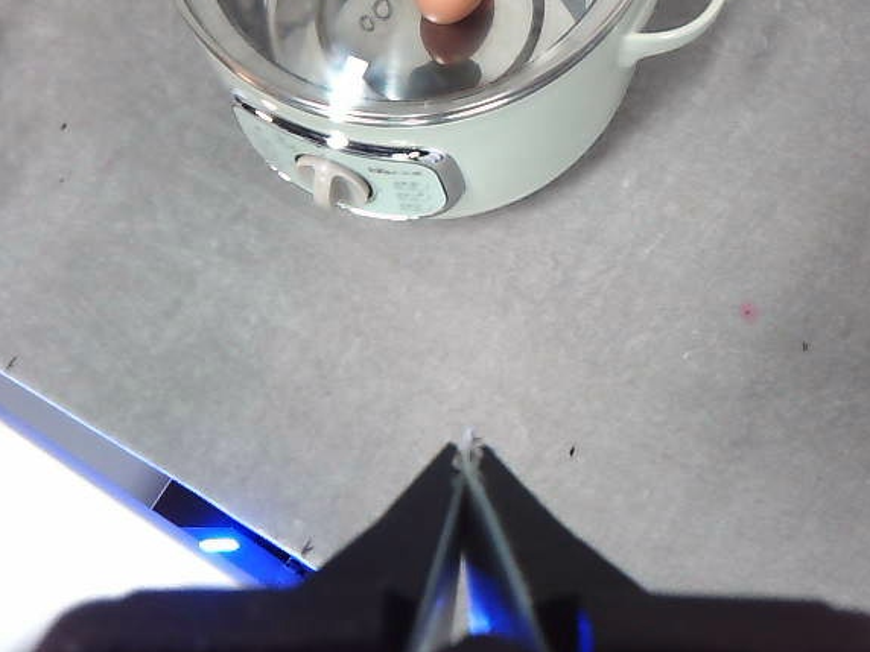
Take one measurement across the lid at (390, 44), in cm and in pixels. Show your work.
Physical size ~ 17.6 cm
Endpoints: (206, 44), (596, 44)
Apparent size = 596 - 206 = 390 px
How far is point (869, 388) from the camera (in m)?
0.393
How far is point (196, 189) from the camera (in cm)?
44.2
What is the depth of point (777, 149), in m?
0.423
